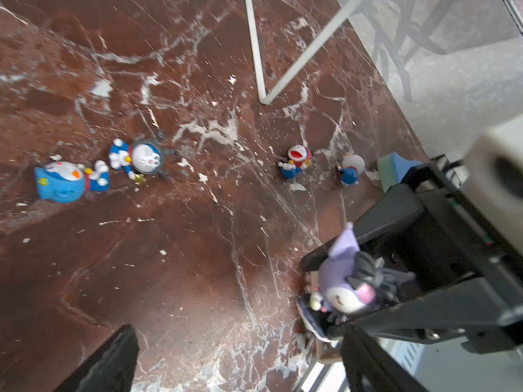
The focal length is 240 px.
<question>Would the gripper still be short of the blue-green sponge after advancing 70 cm in the direction it points?</question>
<answer>no</answer>
<question>Looking at the gripper, is the blue-green sponge off to its left or its right?</question>
<answer>I'd say right.</answer>
